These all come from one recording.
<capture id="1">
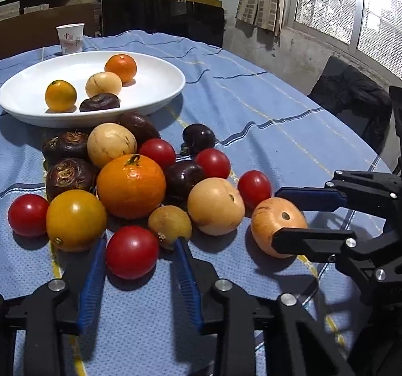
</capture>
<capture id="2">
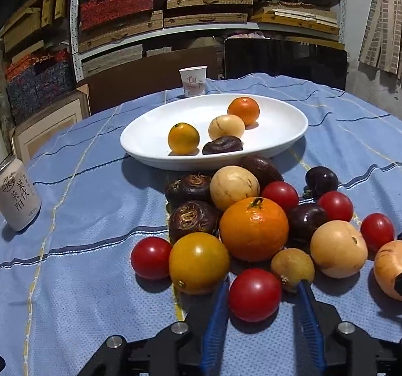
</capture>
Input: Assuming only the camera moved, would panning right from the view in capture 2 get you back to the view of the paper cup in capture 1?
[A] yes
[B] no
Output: A
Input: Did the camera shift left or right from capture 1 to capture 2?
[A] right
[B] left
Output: B
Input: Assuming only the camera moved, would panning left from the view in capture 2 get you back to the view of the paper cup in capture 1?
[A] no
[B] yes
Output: A
